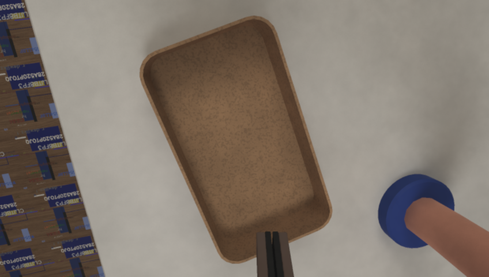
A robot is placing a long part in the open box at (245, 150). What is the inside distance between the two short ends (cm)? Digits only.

21.3

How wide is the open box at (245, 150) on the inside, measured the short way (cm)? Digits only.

11.8

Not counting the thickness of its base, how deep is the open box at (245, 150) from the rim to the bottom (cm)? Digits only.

4.4

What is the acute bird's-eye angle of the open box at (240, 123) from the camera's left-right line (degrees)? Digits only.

70

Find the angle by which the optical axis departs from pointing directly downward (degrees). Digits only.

16

